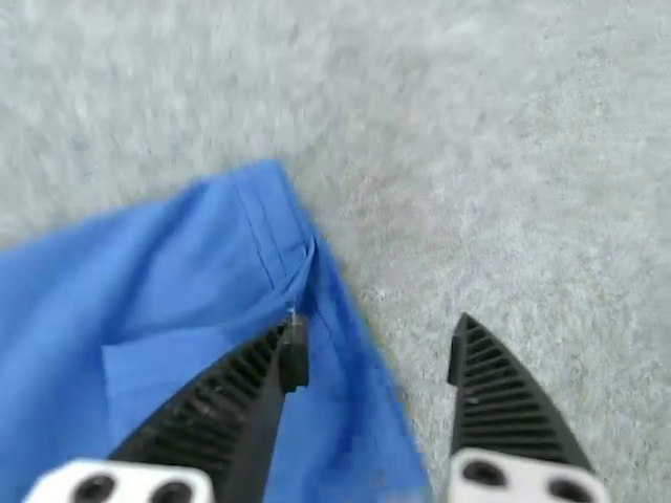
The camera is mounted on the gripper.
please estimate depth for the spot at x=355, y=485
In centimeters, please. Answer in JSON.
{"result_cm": 21.8}
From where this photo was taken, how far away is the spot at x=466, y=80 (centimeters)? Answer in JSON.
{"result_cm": 29.1}
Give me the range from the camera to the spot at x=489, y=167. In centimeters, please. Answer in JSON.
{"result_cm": 28.3}
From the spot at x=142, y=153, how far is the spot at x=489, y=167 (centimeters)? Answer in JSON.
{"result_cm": 19.1}
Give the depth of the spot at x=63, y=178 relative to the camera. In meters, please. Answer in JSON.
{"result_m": 0.204}
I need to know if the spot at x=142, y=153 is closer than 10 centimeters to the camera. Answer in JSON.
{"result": false}
